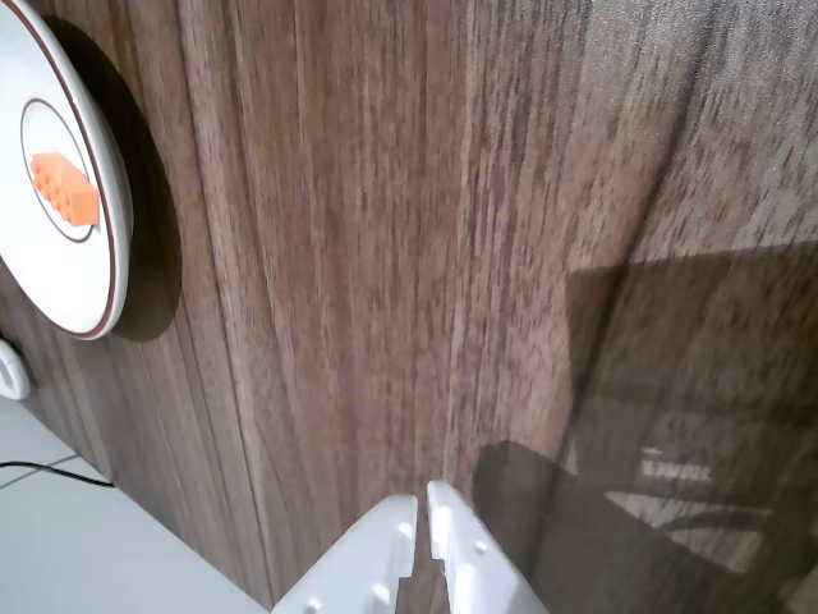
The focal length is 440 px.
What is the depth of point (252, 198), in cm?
16.3
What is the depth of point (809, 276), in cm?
8.1
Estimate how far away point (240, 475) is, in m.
0.248
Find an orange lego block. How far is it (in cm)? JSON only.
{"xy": [60, 182], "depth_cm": 19.9}
